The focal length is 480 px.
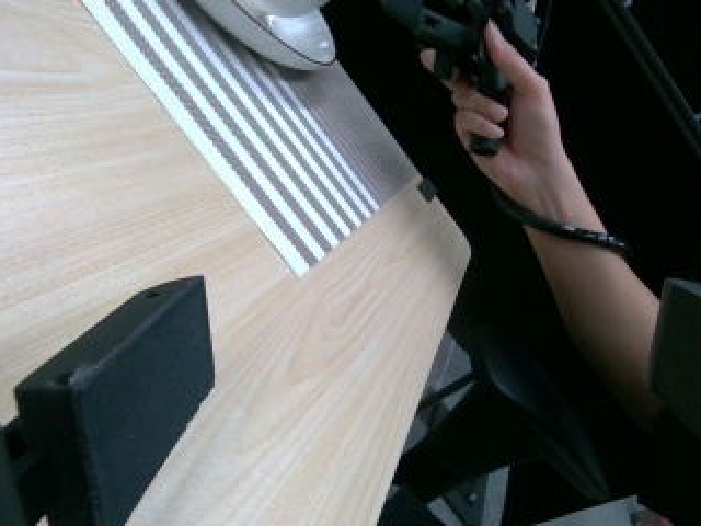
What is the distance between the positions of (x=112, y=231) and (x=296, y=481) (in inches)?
4.56

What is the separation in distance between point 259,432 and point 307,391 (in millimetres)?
35

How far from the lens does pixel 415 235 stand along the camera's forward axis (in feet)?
1.342

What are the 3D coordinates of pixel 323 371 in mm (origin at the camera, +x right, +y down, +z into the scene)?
(-12, 51, 227)

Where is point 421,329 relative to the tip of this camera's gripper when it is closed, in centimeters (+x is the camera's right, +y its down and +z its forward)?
(3.1, 3.8, 21.3)

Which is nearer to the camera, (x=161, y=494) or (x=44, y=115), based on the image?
(x=161, y=494)

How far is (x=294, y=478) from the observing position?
0.182m

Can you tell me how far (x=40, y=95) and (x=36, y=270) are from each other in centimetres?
7.9

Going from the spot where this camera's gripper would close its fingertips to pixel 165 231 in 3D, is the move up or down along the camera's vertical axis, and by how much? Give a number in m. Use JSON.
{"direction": "up", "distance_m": 0.021}

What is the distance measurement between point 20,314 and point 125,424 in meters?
0.099

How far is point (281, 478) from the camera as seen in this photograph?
178 millimetres

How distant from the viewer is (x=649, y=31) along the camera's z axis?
983 millimetres

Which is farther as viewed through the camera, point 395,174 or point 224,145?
point 395,174

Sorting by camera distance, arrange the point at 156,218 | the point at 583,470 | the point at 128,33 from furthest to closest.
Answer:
the point at 583,470 → the point at 128,33 → the point at 156,218

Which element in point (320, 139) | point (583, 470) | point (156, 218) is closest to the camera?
point (156, 218)

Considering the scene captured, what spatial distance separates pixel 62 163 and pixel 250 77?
0.178m

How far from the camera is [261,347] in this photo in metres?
0.206

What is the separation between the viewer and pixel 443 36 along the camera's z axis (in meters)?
0.382

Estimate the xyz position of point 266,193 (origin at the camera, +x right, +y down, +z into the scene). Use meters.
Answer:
(-0.046, -0.038, 0.270)

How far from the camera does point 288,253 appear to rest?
25.7 centimetres

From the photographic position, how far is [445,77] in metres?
0.409

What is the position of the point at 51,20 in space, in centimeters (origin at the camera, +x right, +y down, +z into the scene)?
(-12.9, -10.5, 21.6)

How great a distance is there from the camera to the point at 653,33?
982mm

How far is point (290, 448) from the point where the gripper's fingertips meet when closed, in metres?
0.108

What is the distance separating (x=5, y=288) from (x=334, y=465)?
0.133 m

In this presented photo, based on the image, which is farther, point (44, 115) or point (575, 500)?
point (575, 500)

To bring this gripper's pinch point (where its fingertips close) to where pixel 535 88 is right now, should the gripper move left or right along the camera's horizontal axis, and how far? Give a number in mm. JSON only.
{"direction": "right", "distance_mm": 138}
